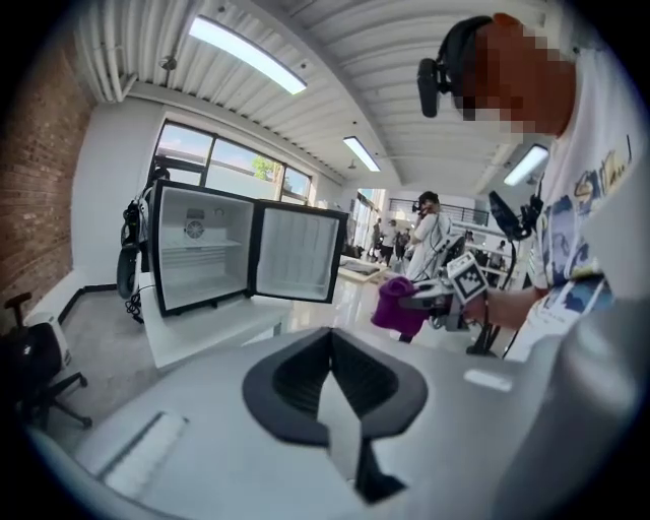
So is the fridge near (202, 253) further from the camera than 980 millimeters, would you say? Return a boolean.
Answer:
false
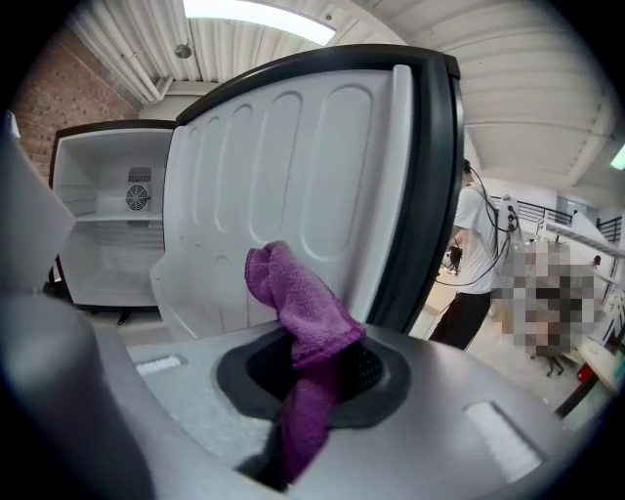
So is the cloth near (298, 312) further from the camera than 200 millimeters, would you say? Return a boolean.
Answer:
false
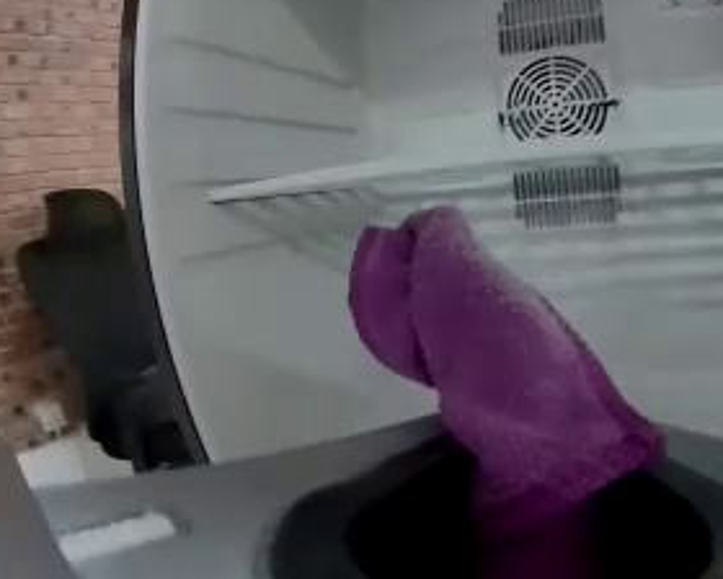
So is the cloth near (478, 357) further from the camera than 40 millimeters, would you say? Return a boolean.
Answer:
true
